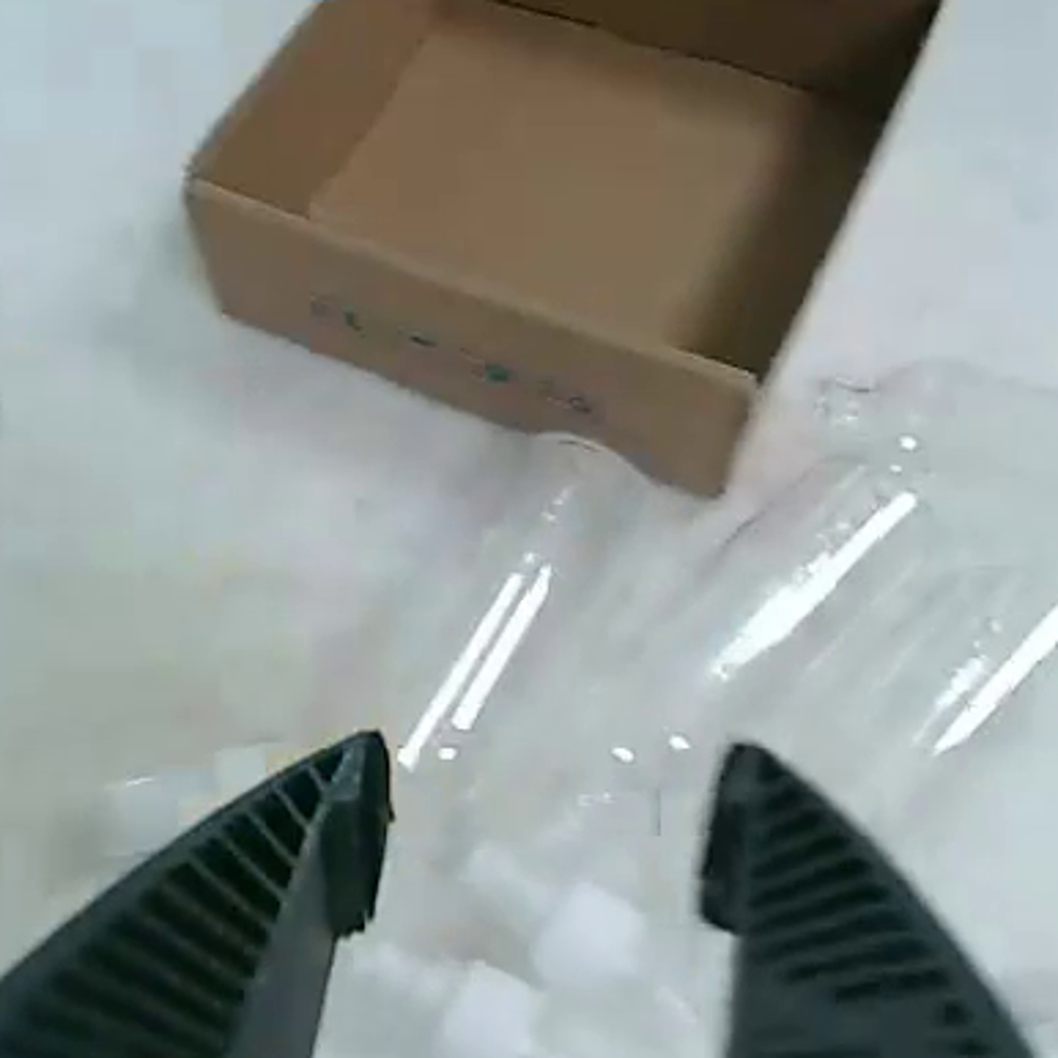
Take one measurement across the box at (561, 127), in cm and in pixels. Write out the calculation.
Real size ≈ 16.5 cm
Endpoints: (299, 23), (833, 236)
Size in the image = √((833 − 299)² + (236 − 23)²) = 575 px
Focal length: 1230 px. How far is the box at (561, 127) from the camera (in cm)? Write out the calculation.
Depth = focal length × real size / size in the image = 1230 × 16.5 / 575 = 35.3 cm
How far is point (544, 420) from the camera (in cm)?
32.8
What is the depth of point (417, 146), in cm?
38.8
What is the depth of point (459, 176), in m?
0.383
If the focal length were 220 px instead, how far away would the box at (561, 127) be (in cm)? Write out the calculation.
Depth = focal length × real size / size in the image = 220 × 16.5 / 575 = 6.3 cm
